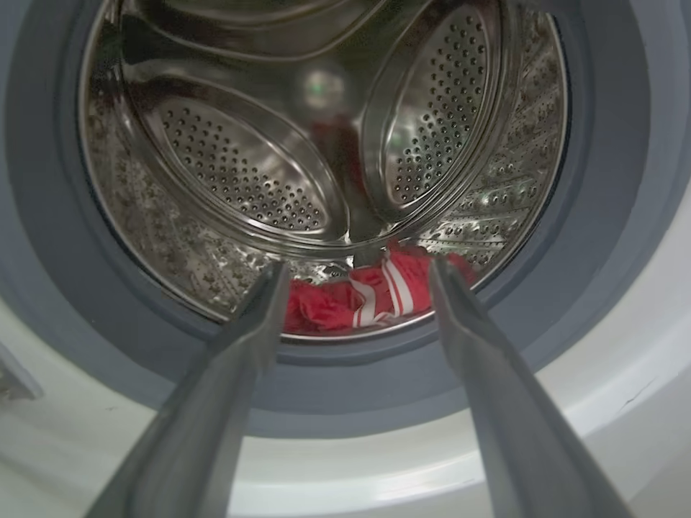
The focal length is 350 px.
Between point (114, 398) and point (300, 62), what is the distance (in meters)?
0.420

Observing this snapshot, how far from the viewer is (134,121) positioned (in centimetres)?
48.5

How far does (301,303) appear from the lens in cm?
36.8

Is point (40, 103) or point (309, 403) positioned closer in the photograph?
point (40, 103)

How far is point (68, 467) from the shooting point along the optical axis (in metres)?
0.246

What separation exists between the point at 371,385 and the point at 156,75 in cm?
45.9

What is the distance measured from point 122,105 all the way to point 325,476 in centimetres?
50.4

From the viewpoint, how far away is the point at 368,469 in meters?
0.309

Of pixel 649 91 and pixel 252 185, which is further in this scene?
pixel 252 185

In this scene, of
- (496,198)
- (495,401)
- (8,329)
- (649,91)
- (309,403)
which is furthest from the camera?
(496,198)

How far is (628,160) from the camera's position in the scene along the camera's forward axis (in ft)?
0.548

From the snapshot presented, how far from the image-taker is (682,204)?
0.174 meters

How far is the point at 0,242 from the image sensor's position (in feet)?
0.520

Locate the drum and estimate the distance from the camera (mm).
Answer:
(232, 165), 543 mm

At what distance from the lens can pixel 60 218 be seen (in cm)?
18.4

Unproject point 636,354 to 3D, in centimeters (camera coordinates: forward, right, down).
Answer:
(24.4, 21.1, 7.0)

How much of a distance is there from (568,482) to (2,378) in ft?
0.903

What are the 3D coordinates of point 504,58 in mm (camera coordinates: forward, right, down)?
(488, 228, -289)
